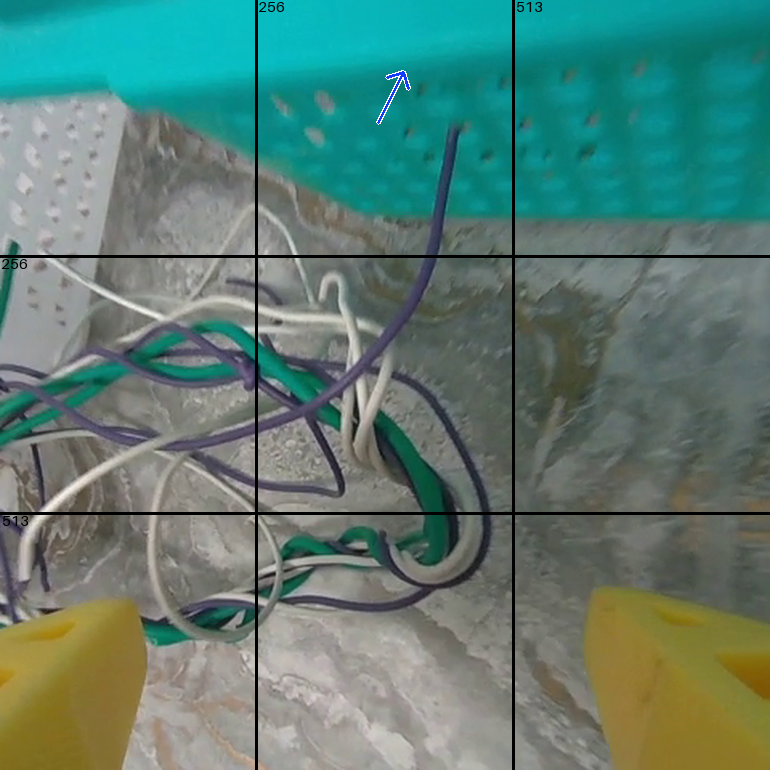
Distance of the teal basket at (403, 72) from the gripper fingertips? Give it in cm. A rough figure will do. 7 centimeters in a straight line.
